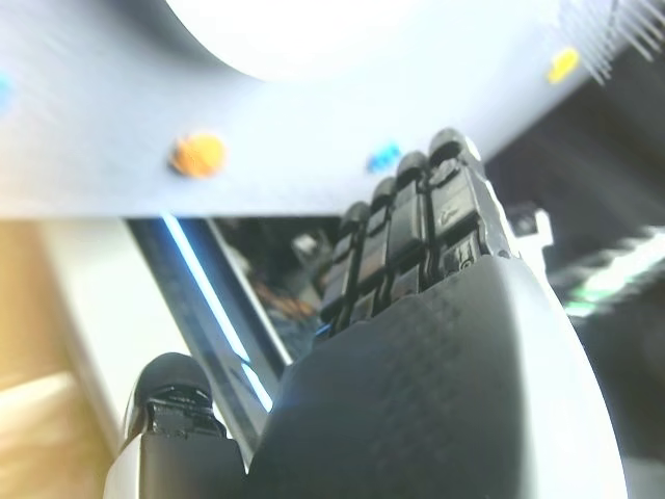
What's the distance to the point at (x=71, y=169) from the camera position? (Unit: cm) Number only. 22.4
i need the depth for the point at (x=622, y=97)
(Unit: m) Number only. 0.777
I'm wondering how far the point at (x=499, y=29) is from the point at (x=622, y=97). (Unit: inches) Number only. 24.1
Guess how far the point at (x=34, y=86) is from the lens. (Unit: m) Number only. 0.171
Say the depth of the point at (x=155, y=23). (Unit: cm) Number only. 18.1
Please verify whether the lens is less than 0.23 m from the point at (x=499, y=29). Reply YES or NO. NO.
